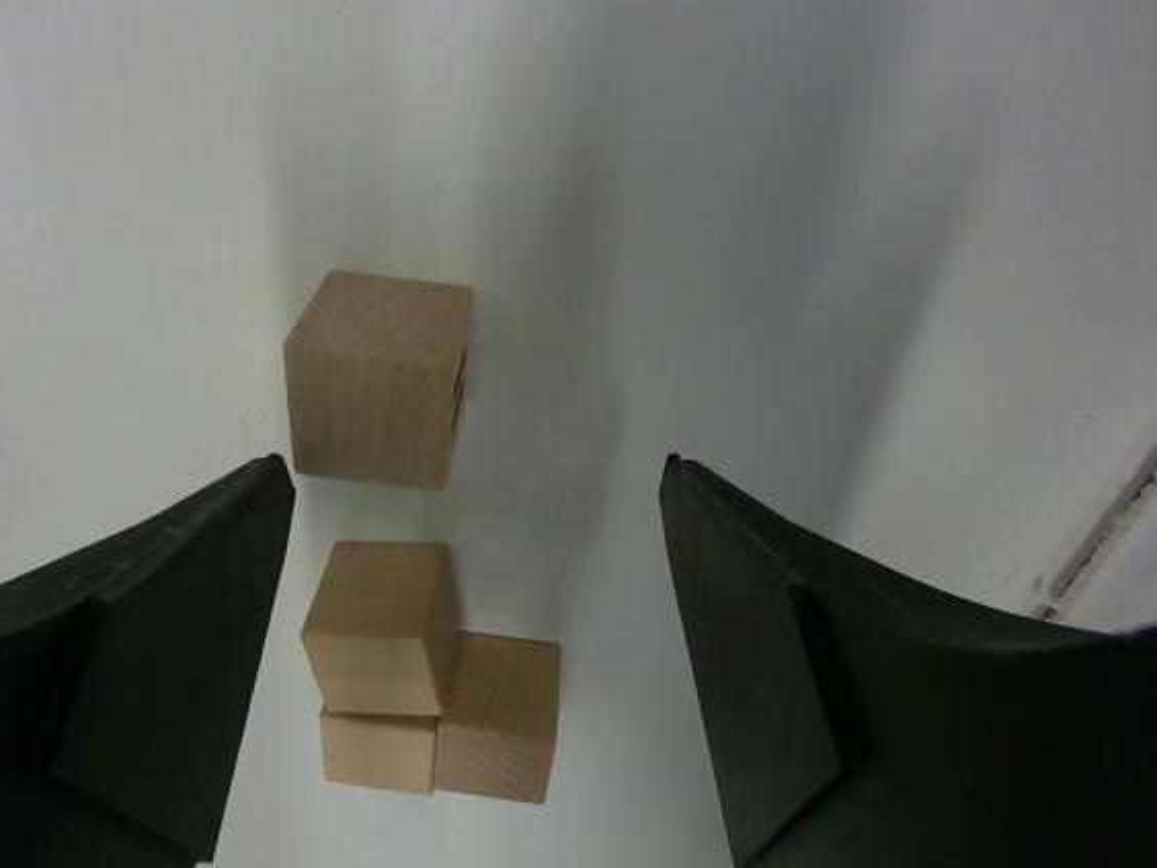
The small tan wood block at column 497, row 725 width?
A) 12.9 cm B) 6.0 cm C) 2.8 cm D) 1.3 cm
Answer: C)
wondering how long the small tan wood block at column 497, row 725 is
A) 1.3 cm B) 2.3 cm C) 3.9 cm
Answer: C)
